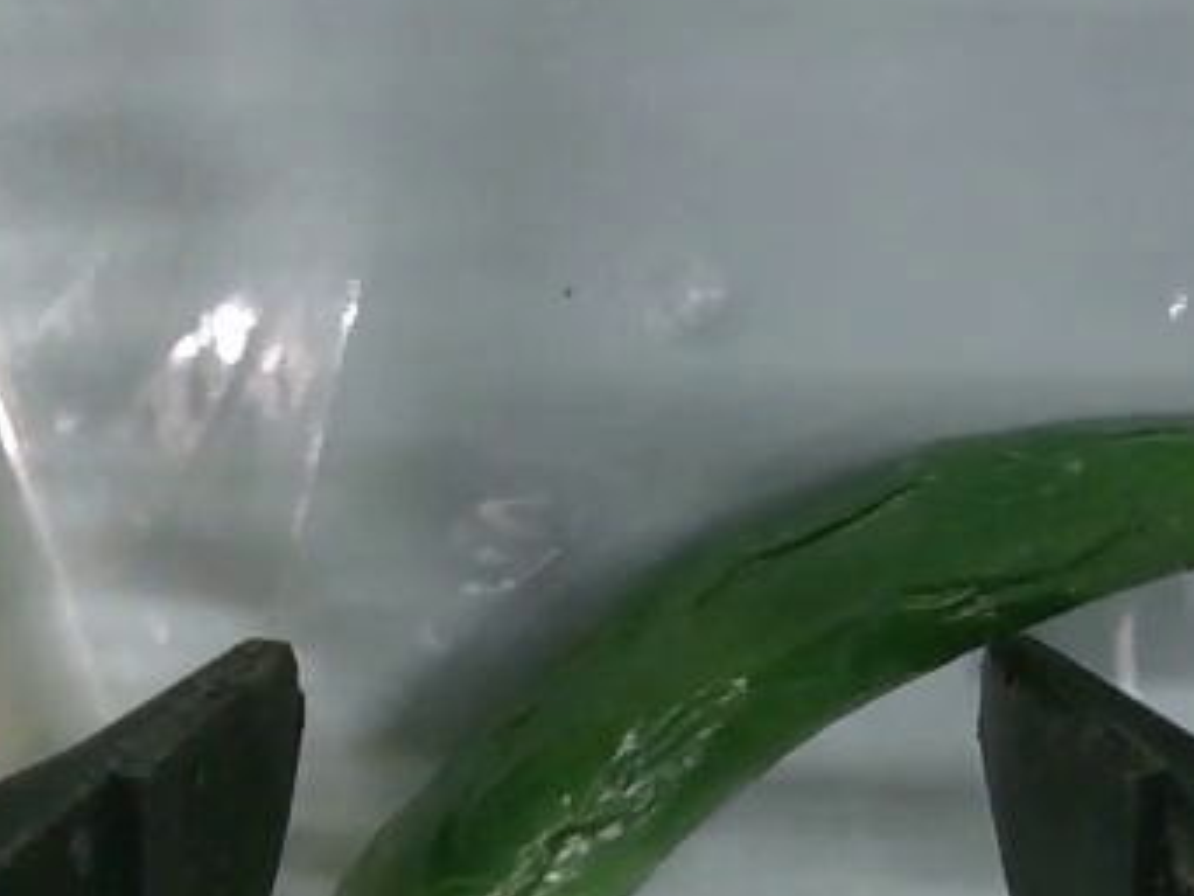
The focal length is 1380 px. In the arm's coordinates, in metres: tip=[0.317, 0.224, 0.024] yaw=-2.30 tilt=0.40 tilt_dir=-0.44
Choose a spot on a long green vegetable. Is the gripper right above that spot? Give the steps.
Long green vegetable: at (870, 579)
Going straight down, the gripper lands at: (639, 668)
Error right in the picture: about 0.023 m
Error up in the picture: about 0.019 m
Picture right, in the arm's axes = (cos(yaw), sin(yaw)) = (cos(-2.30), sin(-2.30)) = (-0.666, -0.746)
Picture up, in the arm's axes = (-sin(yaw), cos(yaw)) = (0.746, -0.666)
Move = error right * picture right + error up * picture up = 0.023 * (-0.666, -0.746) + 0.019 * (0.746, -0.666) = (-0.001, -0.030) m
Goal = tip + move = (0.317, 0.224) + (-0.001, -0.030) = (0.316, 0.194) m
Length of the move = sqrt((-0.001)^2 + (-0.030)^2) = 0.030 m
Lined up (within 0.02 m)? 0.030 >= 0.02, so no
